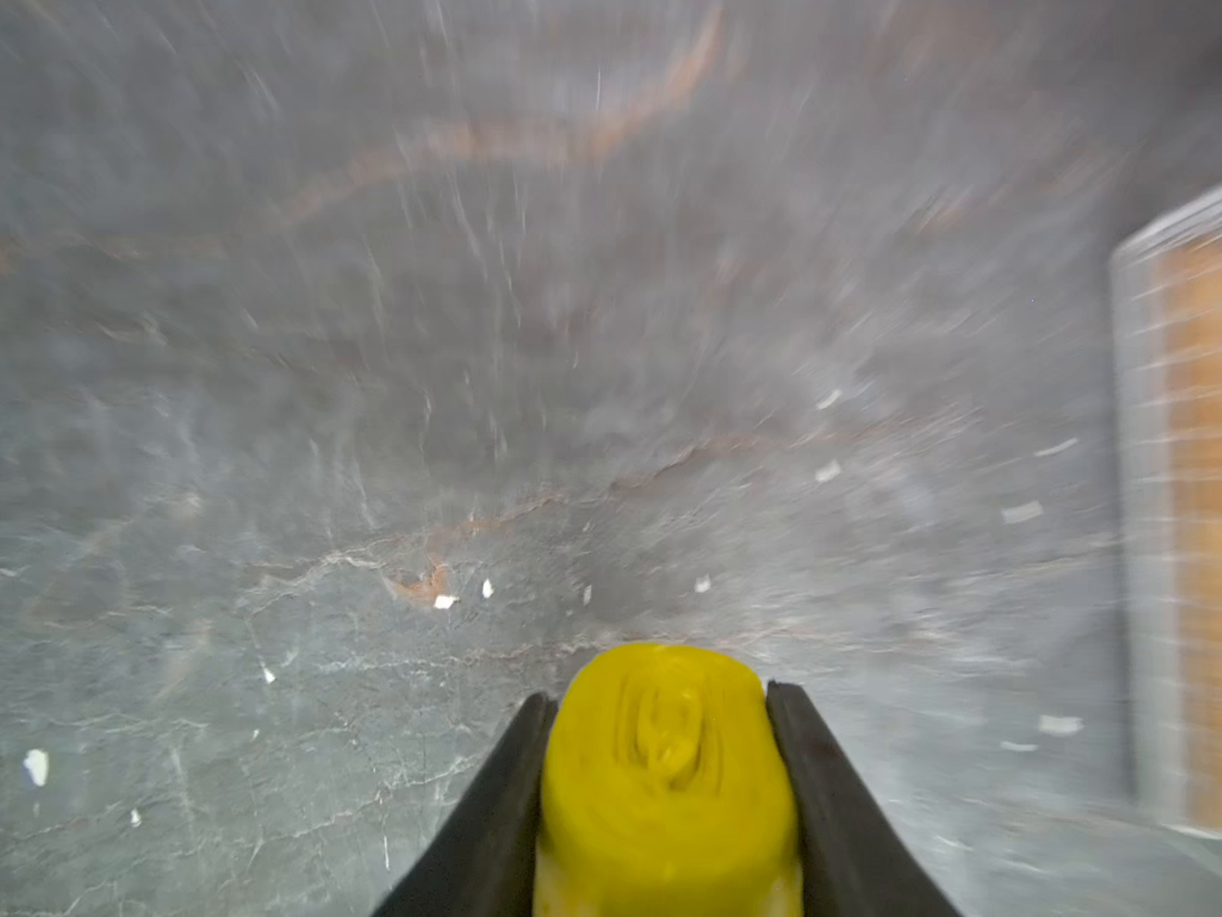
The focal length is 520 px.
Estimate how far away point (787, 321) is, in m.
0.194
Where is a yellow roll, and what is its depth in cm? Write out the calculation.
Location: (668, 798)
Edge pixels: (542, 780), (788, 780)
Apparent size = 788 - 542 = 246 px
Actual size: about 3.5 cm
Depth = focal length * actual size / apparent size = 520 * 3.5 / 246 = 7.4 cm
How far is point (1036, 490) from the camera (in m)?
0.194
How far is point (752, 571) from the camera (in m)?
0.183
